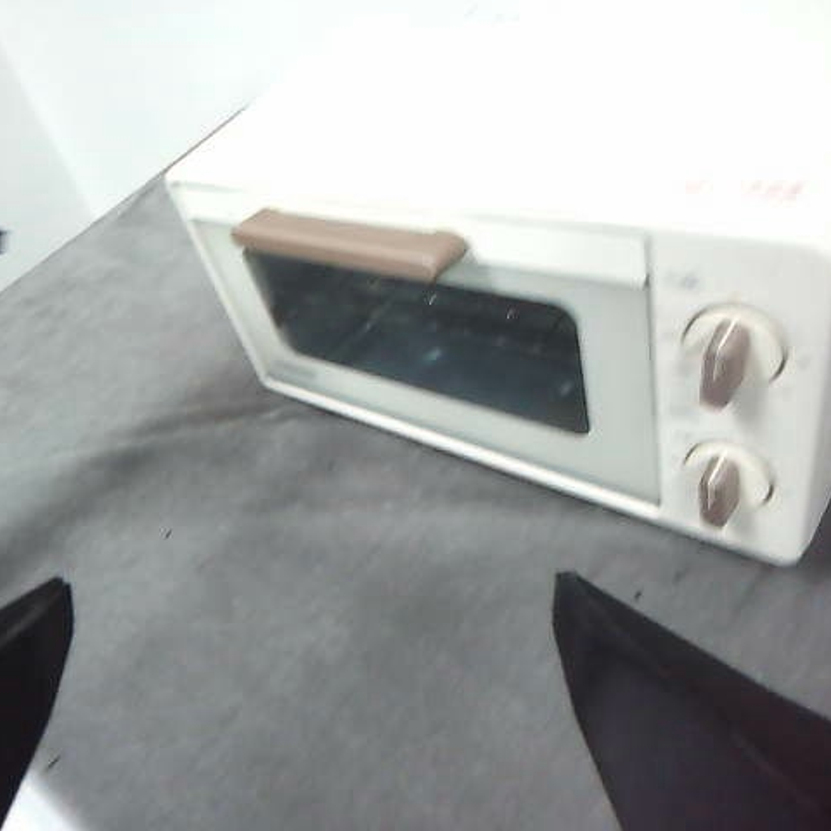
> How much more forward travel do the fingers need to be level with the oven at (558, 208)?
22.1 cm
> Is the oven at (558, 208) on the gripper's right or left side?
right
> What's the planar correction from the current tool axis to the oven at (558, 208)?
right: 9.9 cm and up: 3.5 cm
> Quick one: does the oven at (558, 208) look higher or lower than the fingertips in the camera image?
higher
